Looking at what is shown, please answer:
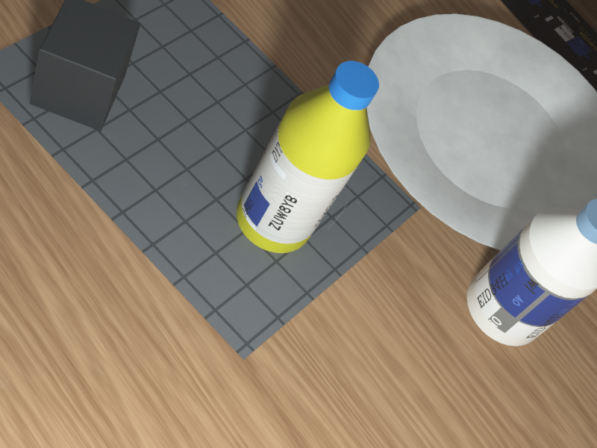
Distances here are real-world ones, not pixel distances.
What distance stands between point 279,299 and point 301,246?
1.97 inches

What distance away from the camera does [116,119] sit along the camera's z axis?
0.797 m

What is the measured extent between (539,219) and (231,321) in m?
0.237

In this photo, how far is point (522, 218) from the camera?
873mm

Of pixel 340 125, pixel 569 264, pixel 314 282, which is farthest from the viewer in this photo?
pixel 314 282

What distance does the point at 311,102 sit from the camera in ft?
2.221

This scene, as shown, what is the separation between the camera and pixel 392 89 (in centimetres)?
89.5

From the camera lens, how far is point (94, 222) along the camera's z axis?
2.446 feet

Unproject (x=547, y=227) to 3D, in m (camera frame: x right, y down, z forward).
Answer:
(0.180, 0.002, 0.737)

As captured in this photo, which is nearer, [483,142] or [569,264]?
[569,264]

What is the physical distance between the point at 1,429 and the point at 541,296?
0.388 m

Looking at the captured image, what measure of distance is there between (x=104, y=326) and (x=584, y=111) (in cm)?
50.9

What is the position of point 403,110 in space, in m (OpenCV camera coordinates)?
(0.092, -0.099, 0.890)

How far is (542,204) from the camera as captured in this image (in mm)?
893

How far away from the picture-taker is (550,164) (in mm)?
922

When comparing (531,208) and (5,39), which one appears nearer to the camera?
(5,39)

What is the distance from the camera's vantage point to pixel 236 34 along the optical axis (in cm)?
88.3

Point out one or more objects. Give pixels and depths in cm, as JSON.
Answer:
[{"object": "bottle", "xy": [308, 160], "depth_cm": 68.5}, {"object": "plate", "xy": [483, 124], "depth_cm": 92.1}]
